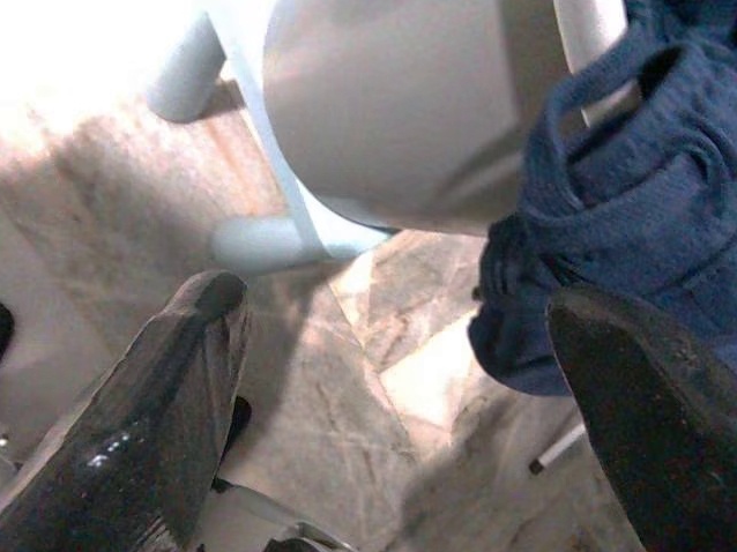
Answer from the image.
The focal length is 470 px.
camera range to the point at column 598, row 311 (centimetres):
8
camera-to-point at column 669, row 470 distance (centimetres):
7
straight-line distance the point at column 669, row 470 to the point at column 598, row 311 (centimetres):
3
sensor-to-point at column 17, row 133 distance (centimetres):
50
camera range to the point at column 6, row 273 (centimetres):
51
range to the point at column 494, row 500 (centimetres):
103
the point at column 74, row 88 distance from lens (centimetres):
52
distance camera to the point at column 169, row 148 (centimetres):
58
